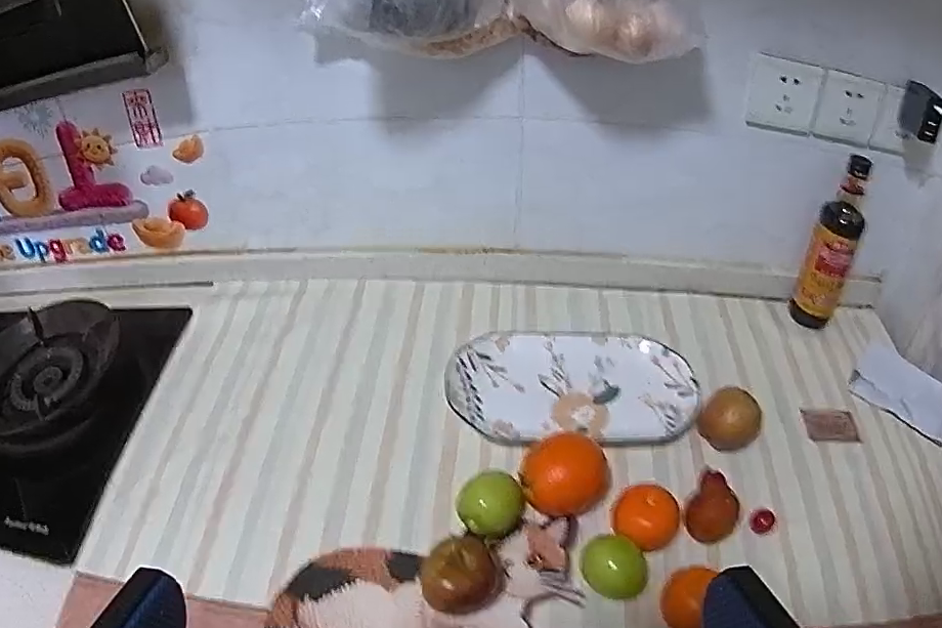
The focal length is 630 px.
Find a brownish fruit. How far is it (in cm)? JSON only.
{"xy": [458, 572], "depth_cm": 49.4}
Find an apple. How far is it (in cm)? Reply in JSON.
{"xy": [491, 498], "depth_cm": 55.4}
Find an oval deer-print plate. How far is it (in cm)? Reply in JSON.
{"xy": [520, 387], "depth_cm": 69.4}
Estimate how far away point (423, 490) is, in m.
0.616
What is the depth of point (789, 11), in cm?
52.1
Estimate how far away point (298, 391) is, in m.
0.713
